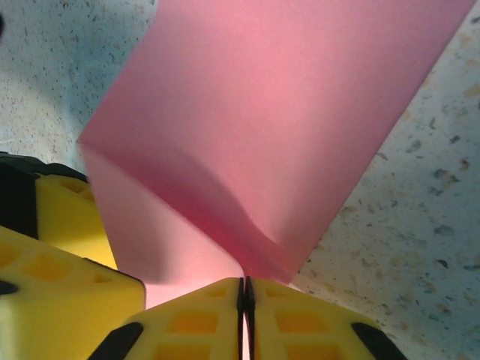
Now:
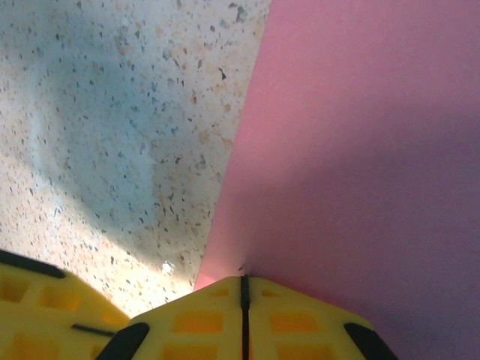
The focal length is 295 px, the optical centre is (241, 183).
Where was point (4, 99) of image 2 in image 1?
[21, 108]
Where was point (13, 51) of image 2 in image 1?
[24, 76]
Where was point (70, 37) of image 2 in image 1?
[49, 68]
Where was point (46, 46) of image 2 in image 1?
[38, 73]
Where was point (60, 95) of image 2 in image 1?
[47, 104]
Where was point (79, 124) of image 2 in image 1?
[57, 123]
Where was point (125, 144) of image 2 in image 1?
[79, 134]
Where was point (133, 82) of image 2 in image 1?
[78, 96]
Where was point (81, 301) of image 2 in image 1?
moved
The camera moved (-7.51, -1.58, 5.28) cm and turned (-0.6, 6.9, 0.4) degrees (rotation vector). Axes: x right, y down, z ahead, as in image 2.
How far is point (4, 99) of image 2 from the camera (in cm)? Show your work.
In image 1: (21, 108)
Lens distortion: small
Corrected for the turn = (21, 108) rotated by (0.6, -6.9, -0.4) degrees = (-41, 98)
Disparity in x = -41 - 4 = -45 px
Pixels from centre = -41 - 241 = -282 px
Depth = (focal length × move right - pixels from centre × move ahead) / disparity = (295 × (-7.51) - (-282) × 5.28) / (-45) = (-2215.45 - (-1488.96)) / (-45) = -726.49 / (-45) = 16.1 cm
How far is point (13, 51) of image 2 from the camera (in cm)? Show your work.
In image 1: (24, 76)
Lens distortion: small
Corrected for the turn = (24, 76) rotated by (0.6, -6.9, -0.4) degrees = (-38, 63)
Disparity in x = -38 - 13 = -51 px
Pixels from centre = -38 - 241 = -279 px
Depth = (focal length × move right - pixels from centre × move ahead) / disparity = (295 × (-7.51) - (-279) × 5.28) / (-51) = (-2215.45 - (-1473.12)) / (-51) = -742.33 / (-51) = 14.6 cm
